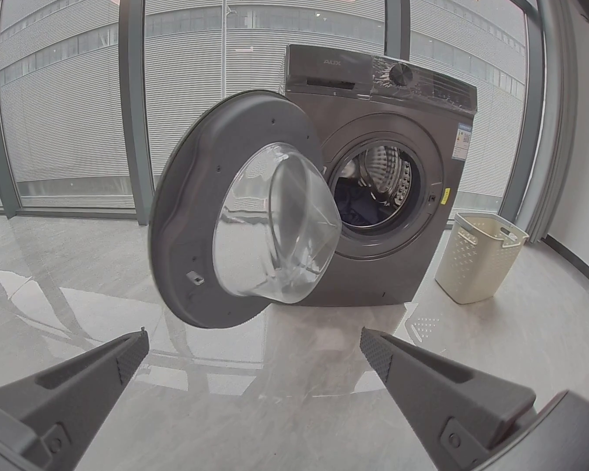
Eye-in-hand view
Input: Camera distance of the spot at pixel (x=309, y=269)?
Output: about 42.1 centimeters
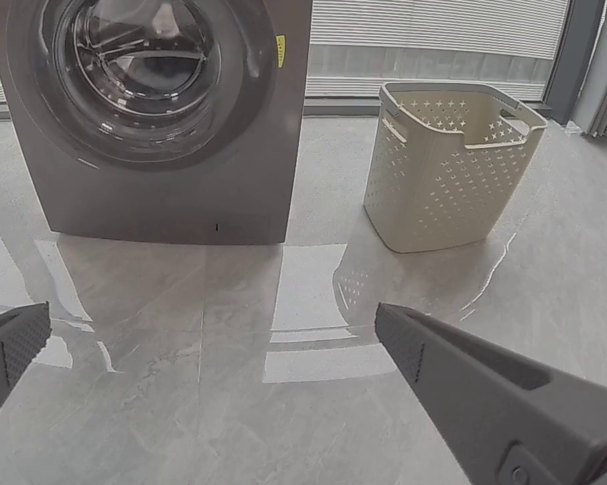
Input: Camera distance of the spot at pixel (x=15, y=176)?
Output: about 86.0 centimeters
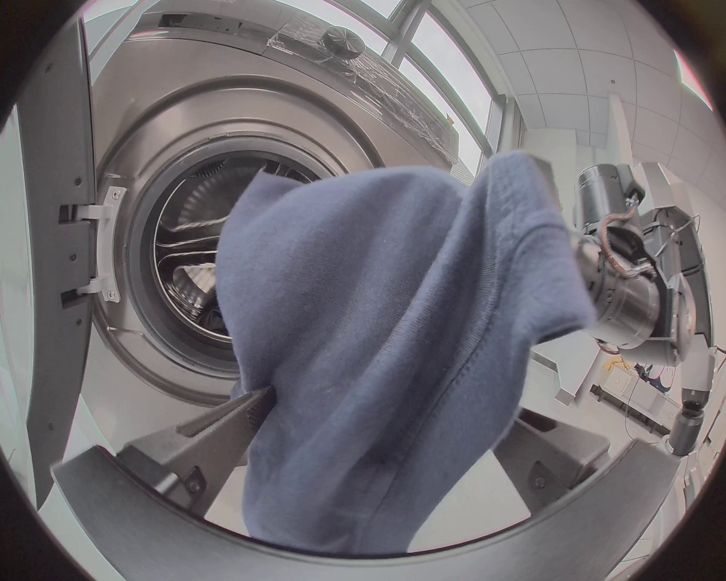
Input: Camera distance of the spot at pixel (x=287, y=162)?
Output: about 20.1 centimeters
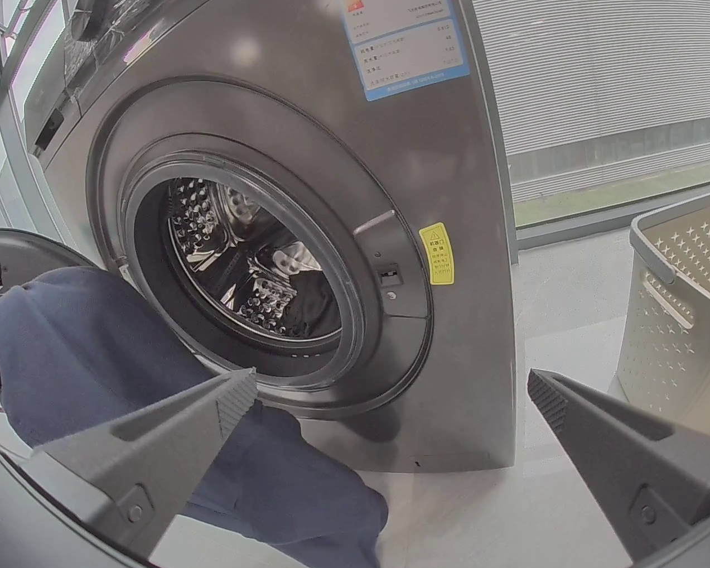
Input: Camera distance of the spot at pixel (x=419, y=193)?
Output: about 19.1 centimeters
